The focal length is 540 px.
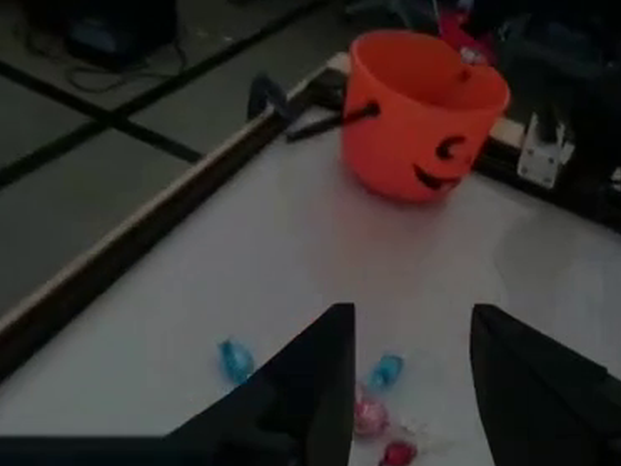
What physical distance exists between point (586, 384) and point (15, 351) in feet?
1.348

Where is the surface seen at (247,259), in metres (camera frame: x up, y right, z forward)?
(-0.025, -0.056, 0.507)

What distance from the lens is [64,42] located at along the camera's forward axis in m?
2.388

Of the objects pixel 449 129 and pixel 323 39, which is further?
pixel 323 39

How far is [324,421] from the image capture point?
0.220 ft

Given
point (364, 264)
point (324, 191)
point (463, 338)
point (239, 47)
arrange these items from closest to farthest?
point (463, 338) < point (364, 264) < point (324, 191) < point (239, 47)

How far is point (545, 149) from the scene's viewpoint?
0.716 m

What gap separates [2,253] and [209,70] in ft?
4.187

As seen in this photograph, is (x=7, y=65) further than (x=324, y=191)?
Yes

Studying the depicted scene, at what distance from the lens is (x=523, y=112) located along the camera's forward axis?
258.1cm

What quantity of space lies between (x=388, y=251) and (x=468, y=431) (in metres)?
0.198

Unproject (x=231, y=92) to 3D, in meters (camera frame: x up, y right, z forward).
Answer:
(0.603, -0.333, 2.382)

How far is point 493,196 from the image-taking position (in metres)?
0.651

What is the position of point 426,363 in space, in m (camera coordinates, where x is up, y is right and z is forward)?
(-0.110, 0.099, 0.449)

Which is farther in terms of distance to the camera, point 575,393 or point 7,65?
point 7,65

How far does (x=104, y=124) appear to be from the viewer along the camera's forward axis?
205.7cm

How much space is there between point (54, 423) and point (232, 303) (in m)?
0.155

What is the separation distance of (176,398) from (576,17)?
3021 mm

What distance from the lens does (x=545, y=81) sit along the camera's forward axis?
112.63 inches

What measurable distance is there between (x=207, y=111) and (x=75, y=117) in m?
0.479

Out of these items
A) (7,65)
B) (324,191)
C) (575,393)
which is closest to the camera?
(575,393)

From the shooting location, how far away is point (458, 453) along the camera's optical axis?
391mm

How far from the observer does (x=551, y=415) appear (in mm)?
67
